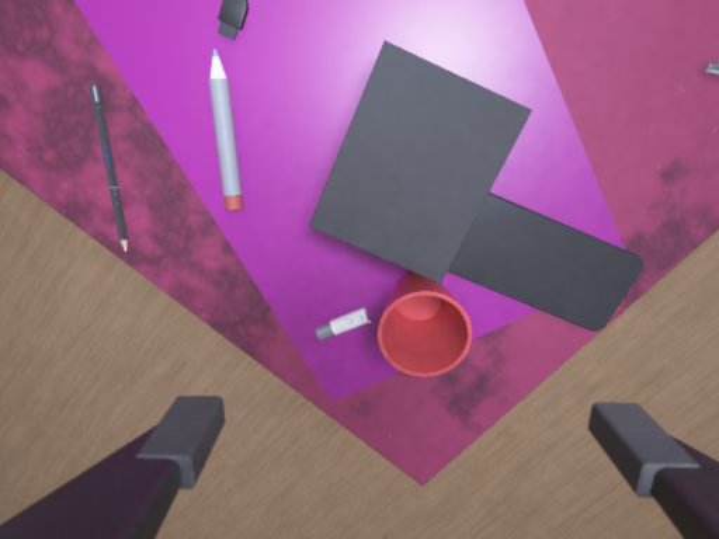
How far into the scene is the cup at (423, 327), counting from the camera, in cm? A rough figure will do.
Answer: 40 centimeters
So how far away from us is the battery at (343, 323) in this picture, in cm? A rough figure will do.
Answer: 41 centimeters
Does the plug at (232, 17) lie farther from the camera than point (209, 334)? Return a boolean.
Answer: false
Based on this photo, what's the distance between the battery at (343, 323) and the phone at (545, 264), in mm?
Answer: 185 millimeters
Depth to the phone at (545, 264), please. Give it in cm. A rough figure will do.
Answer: 39 centimeters
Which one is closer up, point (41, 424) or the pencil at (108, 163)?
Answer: the pencil at (108, 163)
